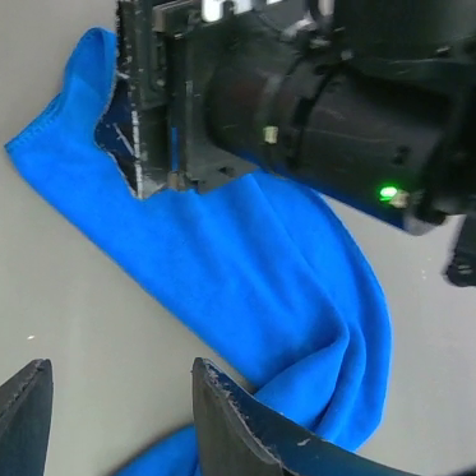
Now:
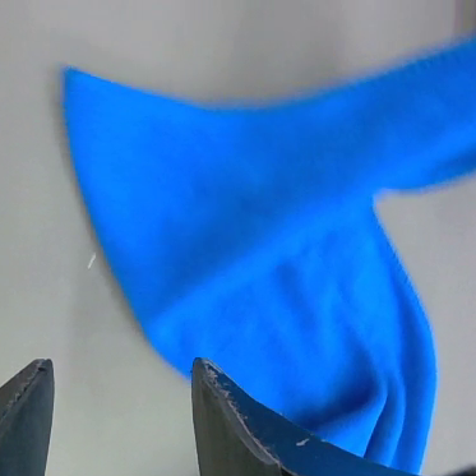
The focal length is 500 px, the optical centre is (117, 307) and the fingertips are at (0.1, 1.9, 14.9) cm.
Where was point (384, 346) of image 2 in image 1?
[346, 307]
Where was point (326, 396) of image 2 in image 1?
[299, 339]
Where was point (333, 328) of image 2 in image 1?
[300, 287]
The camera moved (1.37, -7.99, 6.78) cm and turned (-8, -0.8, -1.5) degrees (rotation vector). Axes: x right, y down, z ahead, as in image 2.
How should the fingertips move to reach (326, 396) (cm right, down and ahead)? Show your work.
Same point in image 1: (299, 339)
Lens distortion: small
Without the rotation = (299, 339) rotated by (8, 0.8, 1.5) degrees = (307, 274)
Disparity in y = 274 − 396 = -122 px
Pixels from centre = 274 − 307 = -33 px
Depth = (focal length × move down − pixels from centre × move ahead) / disparity = (500 × (-7.99) − (-33) × 6.78) / (-122) = (-3995 − (-223.74)) / (-122) = -3771.26 / (-122) = 30.9 cm
Right of the camera = (x − centre x) × depth / focal length = (326 − 117) × 30.9 / 500 = 12.9 cm
Down from the camera = (y − centre y) × depth / focal length = (396 − 307) × 30.9 / 500 = 5.5 cm
Offset = (right, down, depth) − fingertips = (12.9, 5.5, 30.9) − (0.1, 1.9, 14.9) = (12.8, 3.6, 16.0) cm
Between the fingers? no
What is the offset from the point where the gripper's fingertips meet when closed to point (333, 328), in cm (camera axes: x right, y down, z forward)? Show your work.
Same point in image 1: (300, 287)
Lens distortion: small
Without the rotation = (300, 287) rotated by (8, 0.8, 1.5) degrees = (312, 221)
Disparity in y = 221 − 328 = -107 px
Pixels from centre = 221 − 307 = -86 px
Depth = (focal length × move down − pixels from centre × move ahead) / disparity = (500 × (-7.99) − (-86) × 6.78) / (-107) = (-3995 − (-583.08)) / (-107) = -3411.92 / (-107) = 31.9 cm
Right of the camera = (x − centre x) × depth / focal length = (333 − 117) × 31.9 / 500 = 13.8 cm
Down from the camera = (y − centre y) × depth / focal length = (328 − 307) × 31.9 / 500 = 1.3 cm
Offset = (right, down, depth) − fingertips = (13.8, 1.3, 31.9) − (0.1, 1.9, 14.9) = (13.7, -0.6, 17.0) cm
Between the fingers? no
